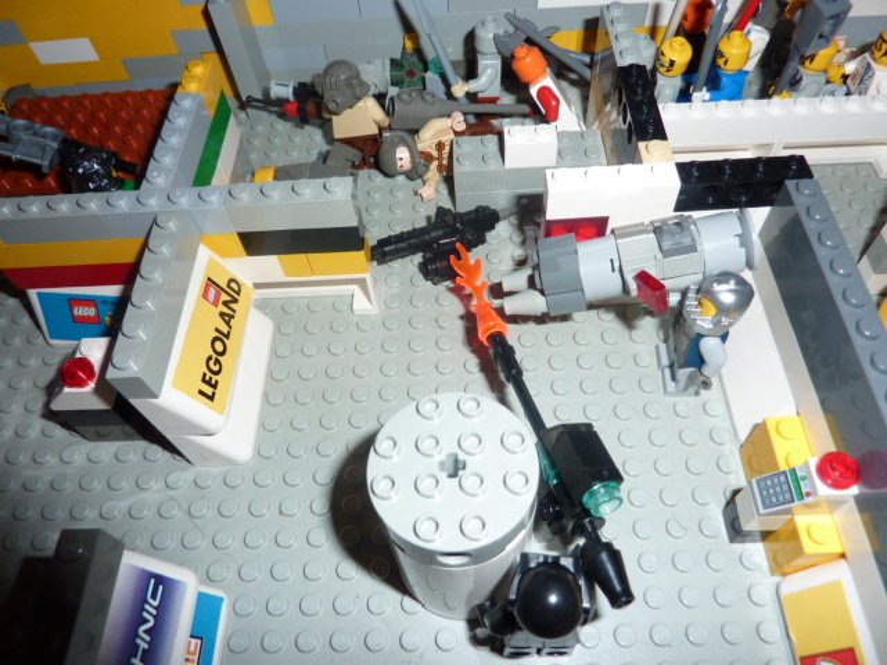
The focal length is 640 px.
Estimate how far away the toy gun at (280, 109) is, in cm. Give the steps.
Endpoints: (246, 106), (322, 110)
Actual size: about 3.0 cm
Size in the image = sqrt((322 - 246)^2 + (110 - 106)^2) = 76 px
Distance from the camera = focal length * actual size / size in the image = 640 * 3.0 / 76 = 25.3 cm
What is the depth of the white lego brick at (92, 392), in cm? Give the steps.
Endpoints: (99, 337), (99, 441)
Actual size: about 2.8 cm
Size in the image = 441 - 337 = 104 px
Distance from the camera = focal length * actual size / size in the image = 640 * 2.8 / 104 = 17.2 cm
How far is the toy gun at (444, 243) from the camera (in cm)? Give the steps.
Endpoints: (381, 264), (487, 206)
Actual size: about 3.9 cm
Size in the image = sqrt((487 - 381)^2 + (264 - 206)^2) = 121 px
Distance from the camera = focal length * actual size / size in the image = 640 * 3.9 / 121 = 20.6 cm
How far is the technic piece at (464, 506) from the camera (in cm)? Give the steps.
Endpoints: (452, 393), (452, 620)
Actual size: about 4.8 cm
Size in the image = 620 - 393 = 227 px
Distance from the camera = focal length * actual size / size in the image = 640 * 4.8 / 227 = 13.5 cm
